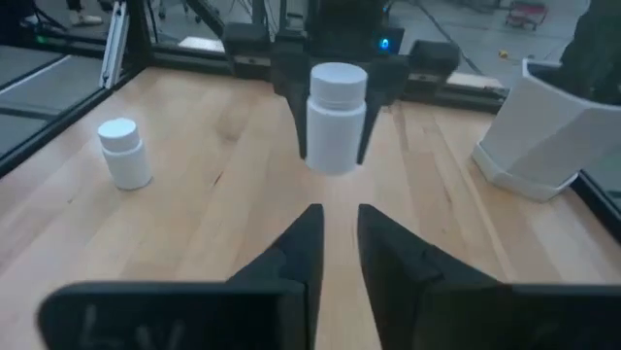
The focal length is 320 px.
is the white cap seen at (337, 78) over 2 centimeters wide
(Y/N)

Y

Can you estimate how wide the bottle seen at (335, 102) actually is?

Just about 3.8 centimeters.

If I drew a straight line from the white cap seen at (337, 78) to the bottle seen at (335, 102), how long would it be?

I'd say 1.5 centimeters.

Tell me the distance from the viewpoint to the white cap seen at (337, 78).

Depth: 19.2 centimeters.

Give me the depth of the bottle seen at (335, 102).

Looks like 19.5 centimeters.

